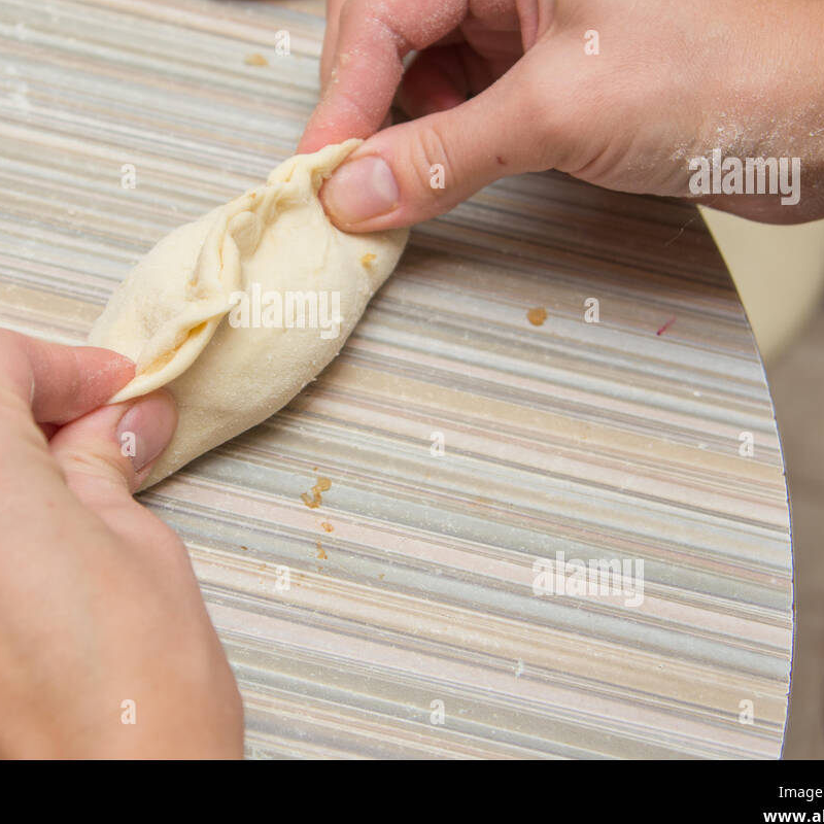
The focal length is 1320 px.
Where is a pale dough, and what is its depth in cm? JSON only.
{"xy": [244, 325], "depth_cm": 35.6}
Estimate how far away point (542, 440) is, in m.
0.381
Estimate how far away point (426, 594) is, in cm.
36.0
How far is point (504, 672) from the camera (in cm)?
35.3
